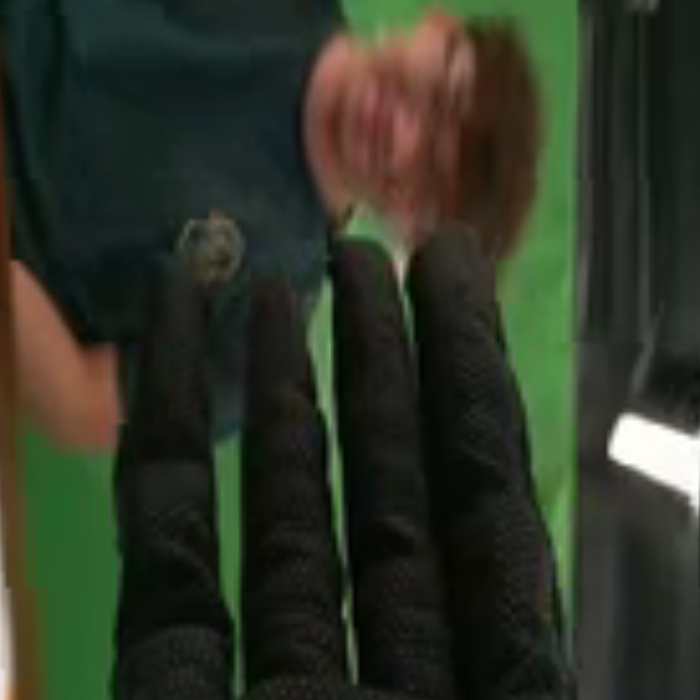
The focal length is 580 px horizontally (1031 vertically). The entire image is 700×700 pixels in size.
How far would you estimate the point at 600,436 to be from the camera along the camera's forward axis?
2.27 metres

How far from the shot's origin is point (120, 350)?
71.4cm

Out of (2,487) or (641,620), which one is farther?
(641,620)

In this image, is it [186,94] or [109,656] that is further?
[109,656]

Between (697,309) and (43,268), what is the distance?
196.5 centimetres

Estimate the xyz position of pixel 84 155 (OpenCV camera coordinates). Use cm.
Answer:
(-31.5, -12.8, 68.3)

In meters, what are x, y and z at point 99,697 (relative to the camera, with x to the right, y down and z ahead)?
(-0.576, 0.449, 1.280)

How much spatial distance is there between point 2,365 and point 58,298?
12.35 inches

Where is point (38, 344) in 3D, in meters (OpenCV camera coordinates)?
(-0.369, -0.003, 0.674)

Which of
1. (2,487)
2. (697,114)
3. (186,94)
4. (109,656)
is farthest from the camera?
(697,114)

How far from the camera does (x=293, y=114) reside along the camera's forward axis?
0.74 meters

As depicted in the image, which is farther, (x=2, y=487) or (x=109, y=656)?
(x=109, y=656)

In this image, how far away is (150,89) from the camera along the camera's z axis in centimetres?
69.7

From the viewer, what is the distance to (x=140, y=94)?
2.280ft

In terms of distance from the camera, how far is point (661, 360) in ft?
6.68

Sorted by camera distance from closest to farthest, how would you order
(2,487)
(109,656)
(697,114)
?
(2,487), (109,656), (697,114)

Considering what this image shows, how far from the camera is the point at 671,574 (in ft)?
6.63

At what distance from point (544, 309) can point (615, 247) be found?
1015 millimetres

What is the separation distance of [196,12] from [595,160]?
1913 mm

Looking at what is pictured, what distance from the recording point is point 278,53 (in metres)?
0.73

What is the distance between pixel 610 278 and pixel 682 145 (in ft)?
1.21

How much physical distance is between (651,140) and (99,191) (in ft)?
6.40

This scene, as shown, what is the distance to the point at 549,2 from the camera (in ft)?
5.22
